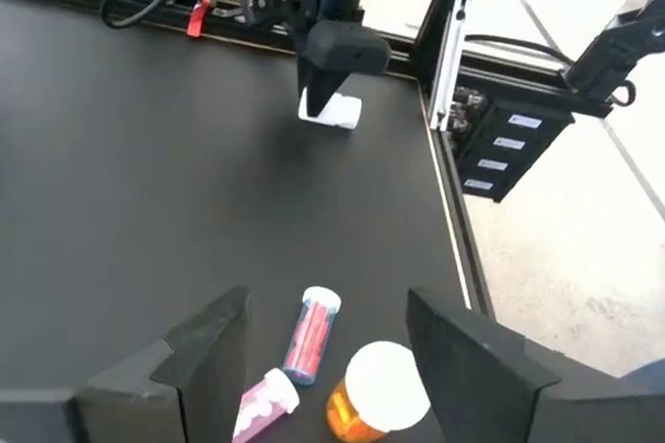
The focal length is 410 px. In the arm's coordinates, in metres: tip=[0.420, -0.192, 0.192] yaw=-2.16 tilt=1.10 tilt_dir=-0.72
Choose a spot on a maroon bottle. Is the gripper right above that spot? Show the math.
Maroon bottle: pixel (266, 408)
Where the gripper would land: below the picture
Gap right in the picture ≈ 0.011 m
Gap up in the picture ≈ 0.024 m
Picture right, in the arm's axes = (cos(yaw), sin(yaw)) = (cos(-2.16), sin(-2.16)) = (-0.556, -0.831)
Picture up, in the arm's axes = (-sin(yaw), cos(yaw)) = (0.831, -0.556)
Move = gap right × picture right + gap up × picture up = 0.011 × (-0.556, -0.831) + 0.024 × (0.831, -0.556) = (0.014, -0.022) m
Goal = tip + move = (0.420, -0.192) + (0.014, -0.022) = (0.434, -0.214) m
Length of the move = √(0.014² + (-0.022)²) = 0.026 m
Lined up (within 0.02 m)? 0.026 ≥ 0.02, so no
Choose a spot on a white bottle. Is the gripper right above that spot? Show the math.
White bottle: pixel (331, 112)
Where the gripper would land: below the picture
Gap right in the picture ≈ 0.059 m
Gap up in the picture ≈ 0.317 m
Picture right, in the arm's axes = (cos(yaw), sin(yaw)) = (cos(-2.16), sin(-2.16)) = (-0.556, -0.831)
Picture up, in the arm's axes = (-sin(yaw), cos(yaw)) = (0.831, -0.556)
Move = gap right × picture right + gap up × picture up = 0.059 × (-0.556, -0.831) + 0.317 × (0.831, -0.556) = (0.231, -0.225) m
Goal = tip + move = (0.420, -0.192) + (0.231, -0.225) = (0.651, -0.417) m
Length of the move = √(0.231² + (-0.225)²) = 0.322 m
Lined up (within 0.02 m)? 0.322 ≥ 0.02, so no
